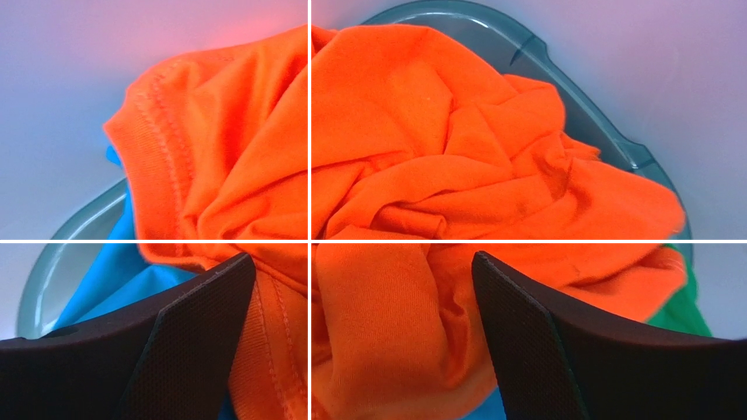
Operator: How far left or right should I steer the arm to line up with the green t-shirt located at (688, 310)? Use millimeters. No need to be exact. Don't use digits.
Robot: right by one hundred fifty-four millimetres
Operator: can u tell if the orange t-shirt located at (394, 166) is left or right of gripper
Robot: right
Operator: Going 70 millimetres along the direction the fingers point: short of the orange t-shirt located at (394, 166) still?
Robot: nope
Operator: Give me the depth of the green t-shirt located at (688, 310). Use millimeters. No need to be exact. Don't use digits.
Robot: one hundred seventy-eight millimetres
